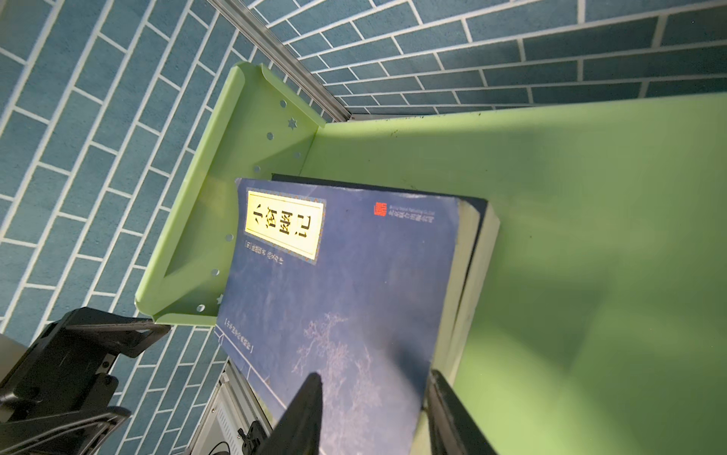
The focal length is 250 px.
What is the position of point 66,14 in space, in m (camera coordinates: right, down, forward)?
(-0.457, -0.315, 0.390)

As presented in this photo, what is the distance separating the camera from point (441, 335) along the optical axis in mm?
98

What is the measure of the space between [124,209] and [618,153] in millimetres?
695

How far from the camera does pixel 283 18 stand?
499mm

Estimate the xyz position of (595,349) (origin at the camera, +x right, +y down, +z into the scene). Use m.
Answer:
(0.086, 0.040, 0.098)

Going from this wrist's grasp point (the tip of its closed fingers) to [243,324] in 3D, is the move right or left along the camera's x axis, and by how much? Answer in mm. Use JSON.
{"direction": "left", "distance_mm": 92}

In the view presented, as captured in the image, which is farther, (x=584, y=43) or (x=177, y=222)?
(x=584, y=43)

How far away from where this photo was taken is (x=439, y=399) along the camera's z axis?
0.08m

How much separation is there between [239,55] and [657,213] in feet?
2.28

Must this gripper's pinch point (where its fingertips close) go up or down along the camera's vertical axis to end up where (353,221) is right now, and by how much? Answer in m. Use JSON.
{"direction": "up", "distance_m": 0.058}

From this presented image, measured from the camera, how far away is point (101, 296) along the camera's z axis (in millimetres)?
505

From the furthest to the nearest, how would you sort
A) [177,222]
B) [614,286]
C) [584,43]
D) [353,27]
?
[353,27] > [584,43] > [177,222] > [614,286]

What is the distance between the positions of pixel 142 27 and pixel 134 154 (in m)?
0.20

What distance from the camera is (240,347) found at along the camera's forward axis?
18.6cm

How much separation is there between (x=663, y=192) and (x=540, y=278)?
52mm

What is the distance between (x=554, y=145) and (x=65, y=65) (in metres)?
0.66

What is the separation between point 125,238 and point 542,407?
0.69 metres

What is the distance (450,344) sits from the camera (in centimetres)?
10.7

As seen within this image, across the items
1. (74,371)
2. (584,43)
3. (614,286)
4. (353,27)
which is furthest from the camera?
(353,27)

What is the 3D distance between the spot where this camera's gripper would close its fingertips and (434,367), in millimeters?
27

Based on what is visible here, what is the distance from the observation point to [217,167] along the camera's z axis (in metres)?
0.20

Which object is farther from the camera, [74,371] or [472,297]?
[74,371]

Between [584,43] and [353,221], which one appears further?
[584,43]

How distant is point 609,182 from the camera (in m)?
0.11

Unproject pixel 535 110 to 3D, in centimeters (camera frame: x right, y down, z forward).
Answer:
(8.8, -6.3, 13.6)

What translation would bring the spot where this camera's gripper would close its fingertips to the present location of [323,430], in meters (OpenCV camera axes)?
(-0.021, 0.036, 0.029)

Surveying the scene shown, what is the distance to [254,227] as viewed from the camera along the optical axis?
20.0 cm
